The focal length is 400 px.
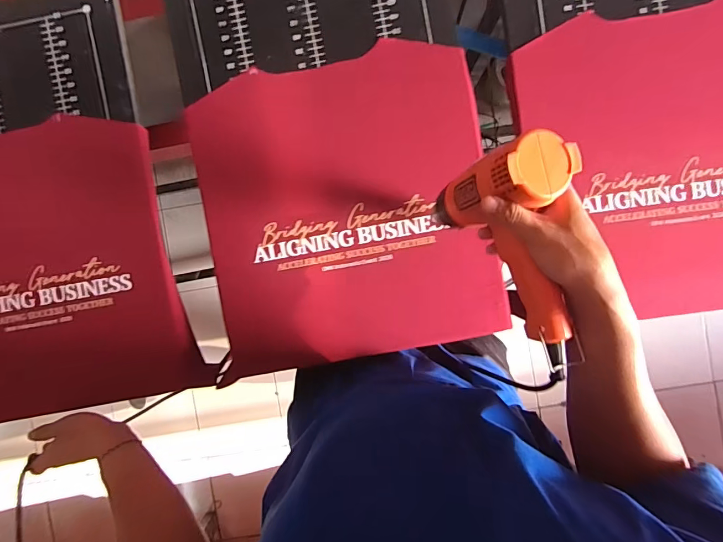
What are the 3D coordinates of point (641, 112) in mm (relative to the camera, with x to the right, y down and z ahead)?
(388, -219, 559)

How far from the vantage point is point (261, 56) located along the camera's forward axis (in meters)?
0.577

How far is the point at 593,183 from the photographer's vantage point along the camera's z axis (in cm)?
56.7

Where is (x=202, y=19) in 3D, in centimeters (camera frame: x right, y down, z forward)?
(-22.7, -36.1, 57.9)

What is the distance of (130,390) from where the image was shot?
0.583 meters

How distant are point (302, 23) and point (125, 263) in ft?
1.415

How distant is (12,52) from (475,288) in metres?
0.752

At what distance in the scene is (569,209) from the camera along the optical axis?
35.0 cm

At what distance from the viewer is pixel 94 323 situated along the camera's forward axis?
1.950 ft

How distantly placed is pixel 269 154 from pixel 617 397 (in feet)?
1.646

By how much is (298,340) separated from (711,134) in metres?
0.642

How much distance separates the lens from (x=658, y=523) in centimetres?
25.1

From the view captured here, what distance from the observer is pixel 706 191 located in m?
0.562

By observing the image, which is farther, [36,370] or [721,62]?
[36,370]

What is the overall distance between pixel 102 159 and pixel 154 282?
193 millimetres

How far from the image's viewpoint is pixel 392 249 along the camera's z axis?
0.575 meters

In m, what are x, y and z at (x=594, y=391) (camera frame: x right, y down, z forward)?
(0.221, 0.114, 0.384)

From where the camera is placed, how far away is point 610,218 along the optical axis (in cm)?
56.6

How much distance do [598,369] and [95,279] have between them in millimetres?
652
